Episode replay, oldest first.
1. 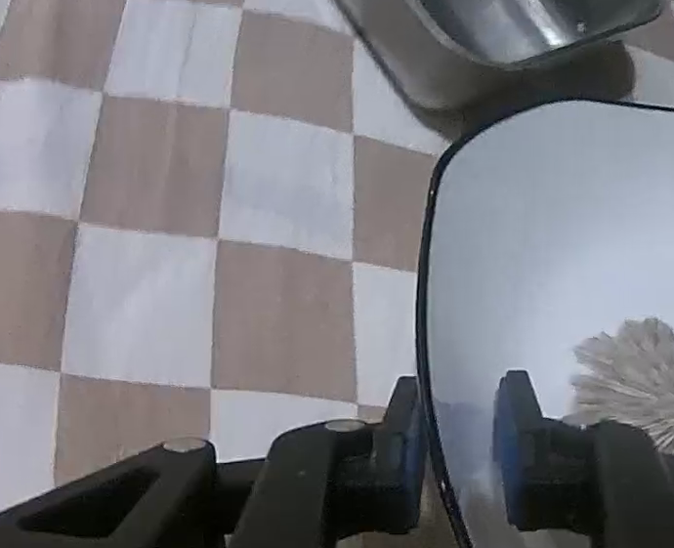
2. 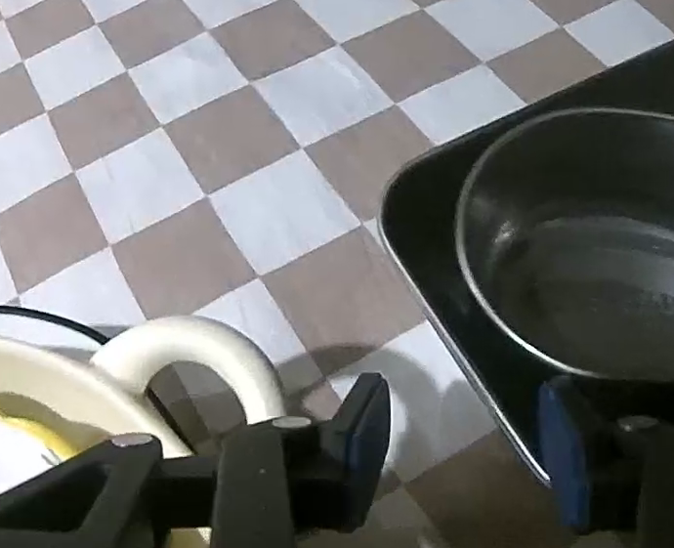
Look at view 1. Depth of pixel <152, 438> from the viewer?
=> 175 millimeters
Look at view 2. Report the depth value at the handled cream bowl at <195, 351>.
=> 153 millimeters
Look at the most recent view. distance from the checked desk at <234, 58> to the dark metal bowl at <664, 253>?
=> 185 millimeters
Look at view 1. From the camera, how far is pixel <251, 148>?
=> 211 millimeters
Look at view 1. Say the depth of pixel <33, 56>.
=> 201 millimeters
